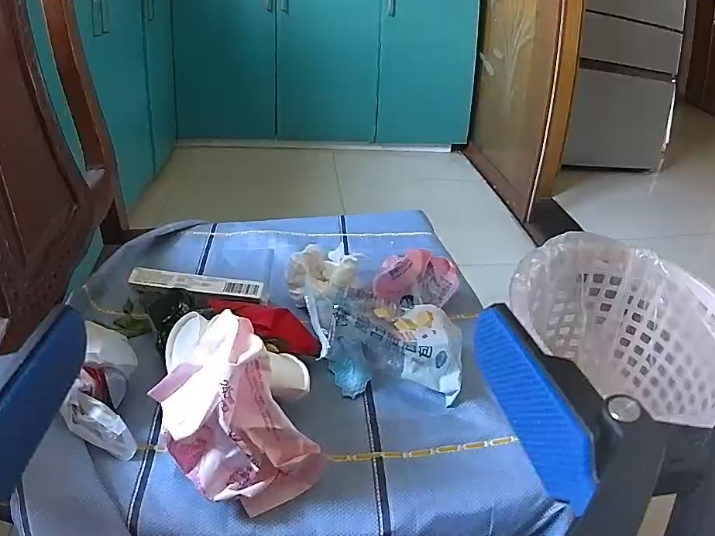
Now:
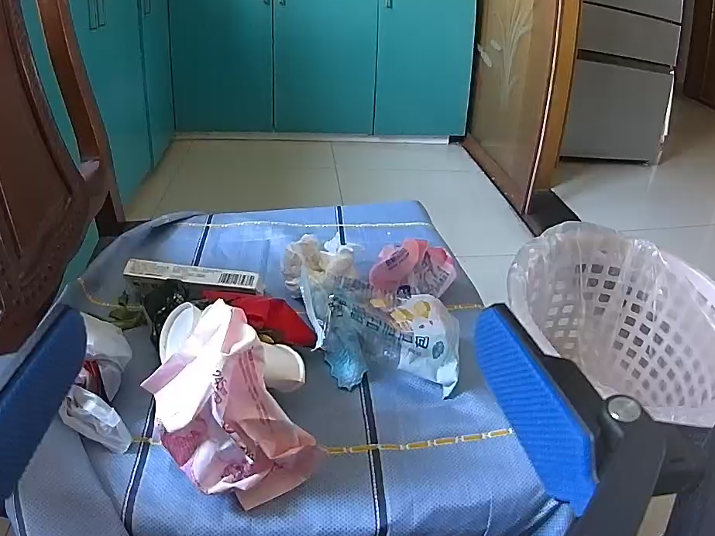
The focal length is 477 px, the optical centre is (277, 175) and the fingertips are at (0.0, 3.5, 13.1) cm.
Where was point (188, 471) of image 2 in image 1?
[194, 478]
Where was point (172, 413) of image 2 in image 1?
[178, 421]
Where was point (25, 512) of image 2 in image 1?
[31, 518]
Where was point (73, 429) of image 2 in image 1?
[79, 436]
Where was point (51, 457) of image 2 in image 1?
[56, 463]
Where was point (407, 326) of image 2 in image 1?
[410, 336]
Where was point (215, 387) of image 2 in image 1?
[222, 396]
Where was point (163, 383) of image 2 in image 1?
[169, 392]
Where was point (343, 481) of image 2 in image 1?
[347, 488]
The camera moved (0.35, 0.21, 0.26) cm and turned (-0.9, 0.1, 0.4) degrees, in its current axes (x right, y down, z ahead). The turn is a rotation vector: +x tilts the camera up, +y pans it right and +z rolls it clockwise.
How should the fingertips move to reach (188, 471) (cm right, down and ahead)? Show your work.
Same point in image 1: (194, 478)
Lens distortion: too large to triangulate
Depth by eye ≈ 24.6 cm
Right of the camera ≈ -5.4 cm
Down from the camera ≈ 18.0 cm
From the fingertips = (right, down, depth) - fingertips = (-5.4, 18.0, 24.6) - (0.0, 3.5, 13.1) = (-5.4, 14.5, 11.5) cm
Between the fingers? no
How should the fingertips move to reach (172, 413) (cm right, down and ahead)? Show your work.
Same point in image 1: (178, 421)
Lens distortion: too large to triangulate
Depth by eye ≈ 25.2 cm
Right of the camera ≈ -6.2 cm
Down from the camera ≈ 14.0 cm
From the fingertips = (right, down, depth) - fingertips = (-6.2, 14.0, 25.2) - (0.0, 3.5, 13.1) = (-6.2, 10.5, 12.1) cm
Between the fingers? no
